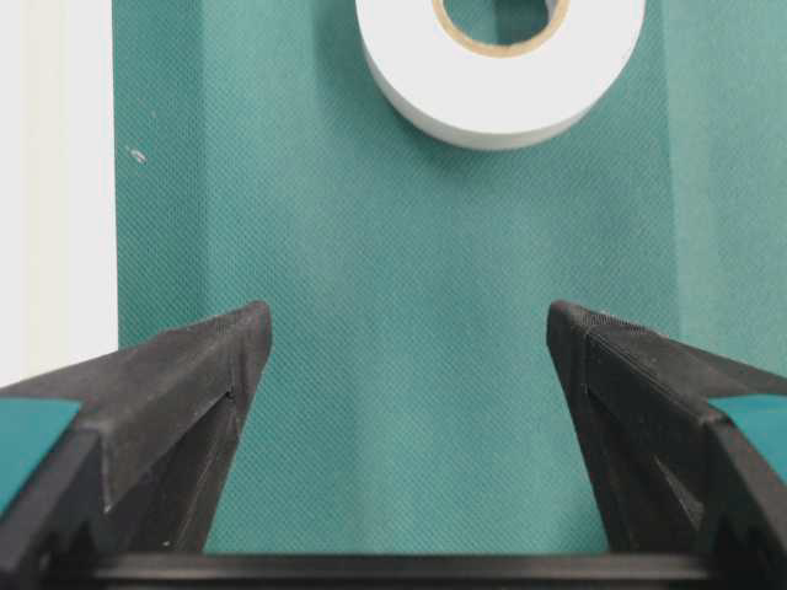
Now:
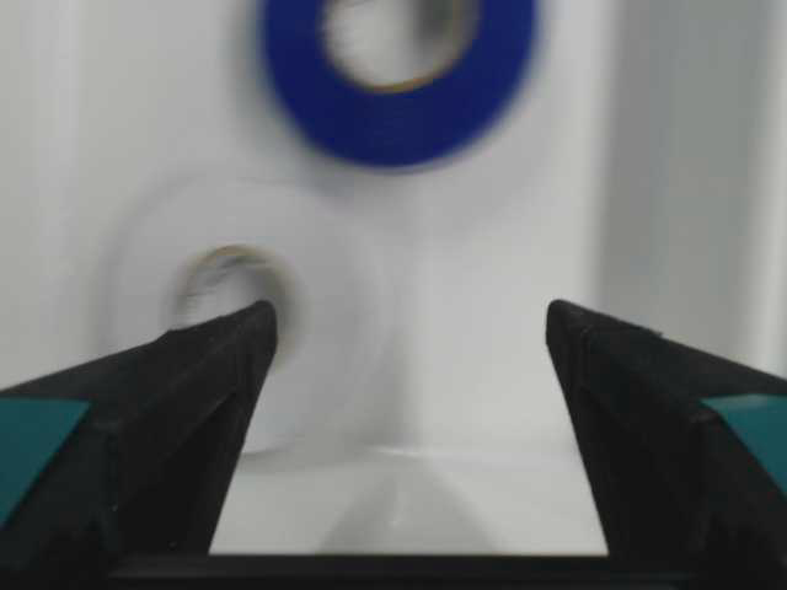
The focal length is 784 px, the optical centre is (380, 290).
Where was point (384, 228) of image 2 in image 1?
out of view
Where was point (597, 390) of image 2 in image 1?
on the gripper
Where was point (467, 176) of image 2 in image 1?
out of view
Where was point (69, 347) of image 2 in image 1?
out of view
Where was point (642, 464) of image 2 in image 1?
on the gripper
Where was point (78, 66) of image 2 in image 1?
out of view
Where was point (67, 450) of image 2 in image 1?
on the gripper
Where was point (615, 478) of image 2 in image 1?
on the gripper
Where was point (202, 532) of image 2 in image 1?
on the gripper
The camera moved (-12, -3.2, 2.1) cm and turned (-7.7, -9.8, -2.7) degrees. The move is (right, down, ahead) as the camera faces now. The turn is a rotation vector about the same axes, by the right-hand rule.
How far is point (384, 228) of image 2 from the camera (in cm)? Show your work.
In image 1: out of view, so can't triangulate
Estimated depth ≈ 21.8 cm
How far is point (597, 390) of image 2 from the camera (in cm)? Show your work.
In image 1: it moves with the camera, so can't triangulate
Estimated depth ≈ 13.2 cm
